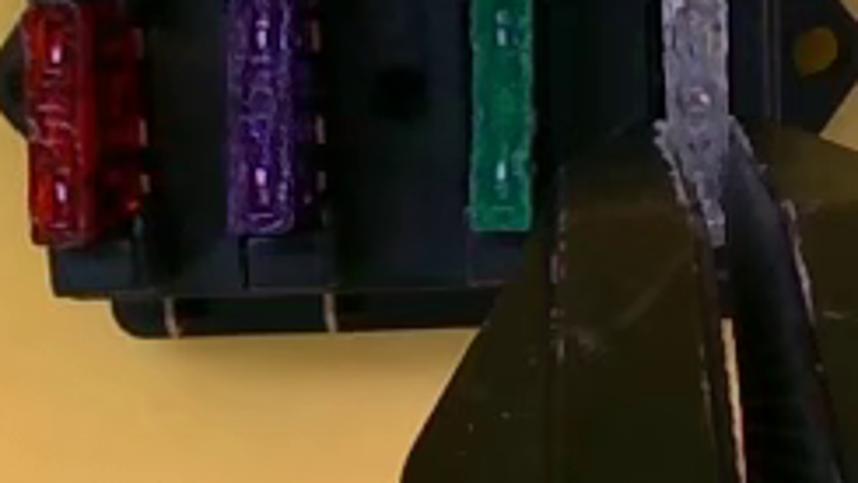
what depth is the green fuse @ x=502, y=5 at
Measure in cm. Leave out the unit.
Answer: 11.1
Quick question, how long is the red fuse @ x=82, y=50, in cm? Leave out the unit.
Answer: 2.1
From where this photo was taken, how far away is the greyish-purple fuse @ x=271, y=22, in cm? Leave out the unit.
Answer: 11.5
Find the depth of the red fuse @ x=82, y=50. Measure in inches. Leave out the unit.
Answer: 4.6
